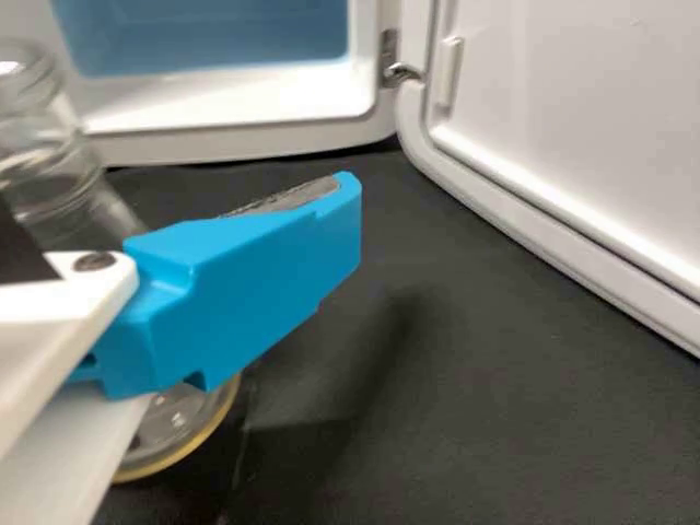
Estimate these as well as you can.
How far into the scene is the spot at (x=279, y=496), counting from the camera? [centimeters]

The depth is 15.9 centimeters.

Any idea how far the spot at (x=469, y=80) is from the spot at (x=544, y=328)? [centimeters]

It comes to 12.8 centimeters.

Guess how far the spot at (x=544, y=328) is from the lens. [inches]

Around 8.3 inches.

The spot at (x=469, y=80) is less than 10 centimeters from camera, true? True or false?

false

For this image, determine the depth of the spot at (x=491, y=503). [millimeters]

The camera is 157 millimeters from the spot at (x=491, y=503).

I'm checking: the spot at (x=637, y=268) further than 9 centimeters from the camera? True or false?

true

